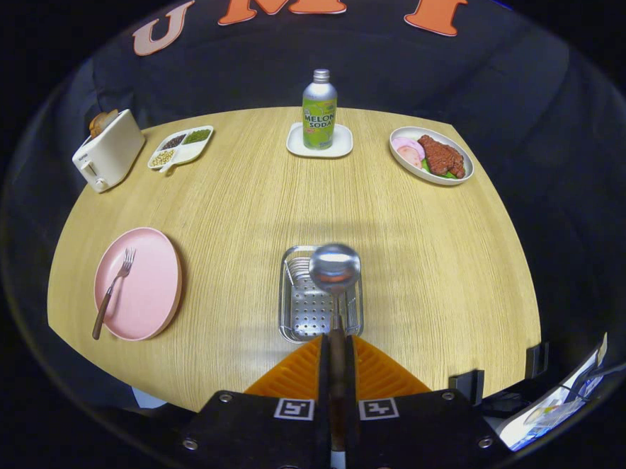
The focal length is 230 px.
What's the camera depth reading for the table @ <445, 264> in centimetres?
Answer: 31.9
I'd like to know which is nearer the camera: the pink plate @ <148, 296> or the soda bottle @ <319, 109>.
Answer: pink plate
What's the distance to the surface at <292, 207> from the camera position in centimetres?
Answer: 38.0
The surface at <297, 242> — depth in centimetres?
Answer: 34.5
